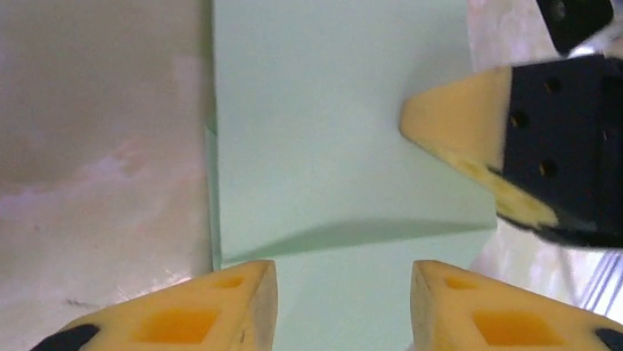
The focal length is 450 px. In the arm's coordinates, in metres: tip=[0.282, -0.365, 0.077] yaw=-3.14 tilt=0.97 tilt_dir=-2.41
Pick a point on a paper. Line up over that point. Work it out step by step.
Paper: at (327, 41)
Going straight down, the gripper lands at: (189, 218)
Offset right in the image ≈ 0.043 m
Offset up in the image ≈ 0.062 m
Image right, in the arm's axes = (cos(yaw), sin(yaw)) = (cos(-3.14), sin(-3.14)) = (-1.000, -0.002)
Image up, in the arm's axes = (-sin(yaw), cos(yaw)) = (0.002, -1.000)
Move = offset right × image right + offset up × image up = 0.043 × (-1.000, -0.002) + 0.062 × (0.002, -1.000) = (-0.043, -0.062) m
Target = tip + move = (0.282, -0.365) + (-0.043, -0.062) = (0.239, -0.427) m
Distance to move = √((-0.043)² + (-0.062)²) = 0.075 m
Lined up to begin with (within 0.02 m)? 0.075 ≥ 0.02, so no
